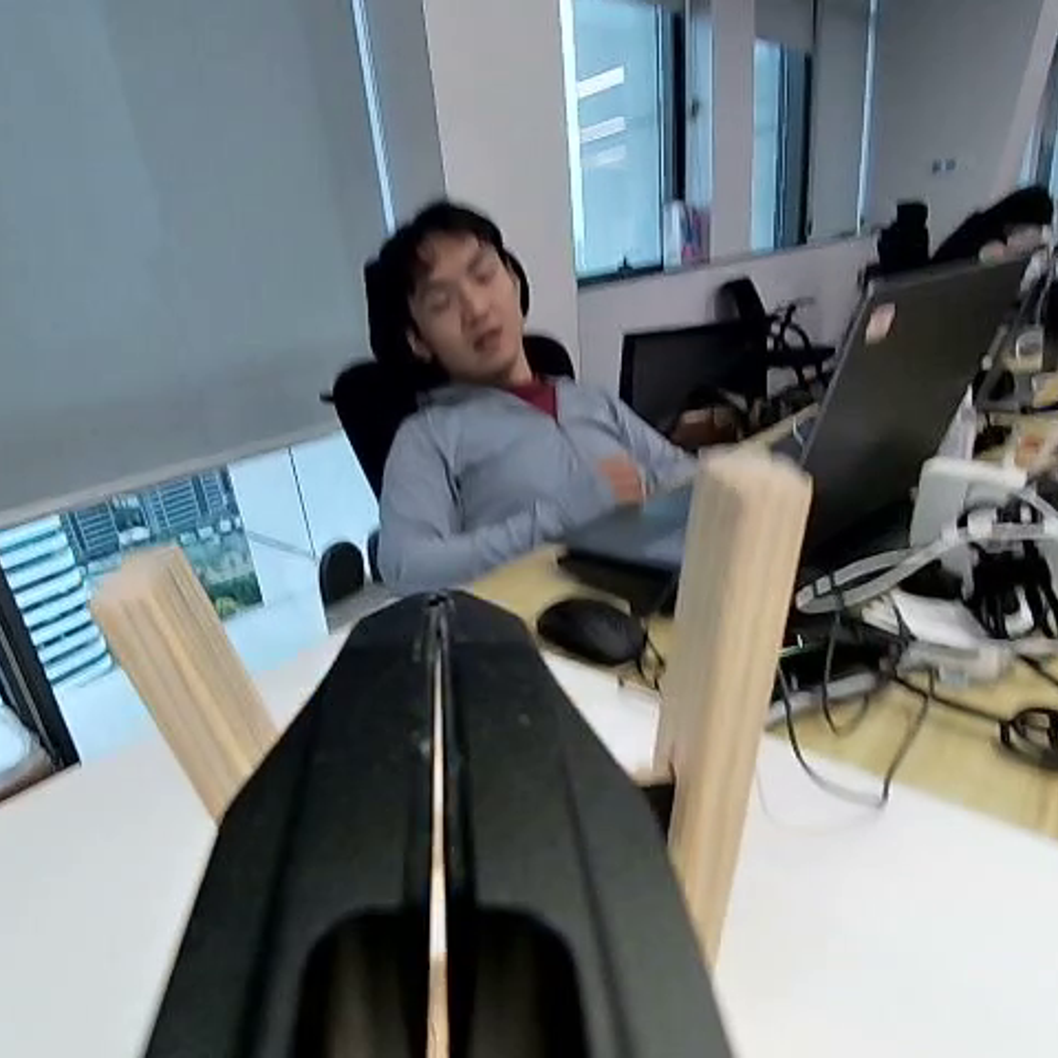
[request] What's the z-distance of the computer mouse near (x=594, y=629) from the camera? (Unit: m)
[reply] About 0.589m
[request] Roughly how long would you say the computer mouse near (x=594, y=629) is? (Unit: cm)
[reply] About 9.2cm
